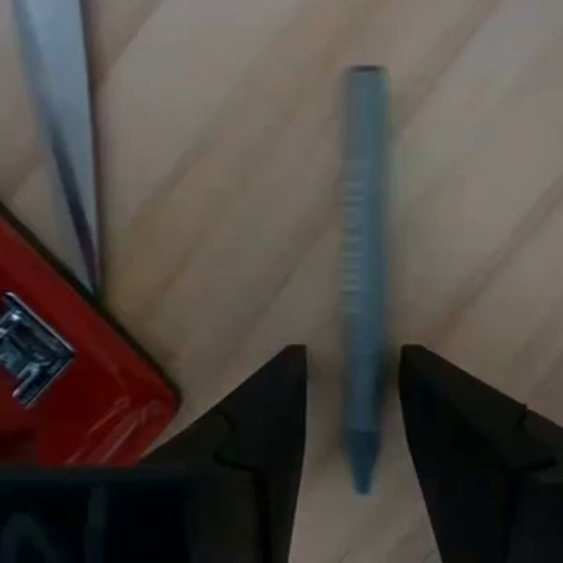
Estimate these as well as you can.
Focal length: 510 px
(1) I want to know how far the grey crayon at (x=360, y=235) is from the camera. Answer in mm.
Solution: 105 mm.
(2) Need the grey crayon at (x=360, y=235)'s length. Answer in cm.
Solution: 9 cm.
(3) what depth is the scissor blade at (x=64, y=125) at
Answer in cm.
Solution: 10 cm.
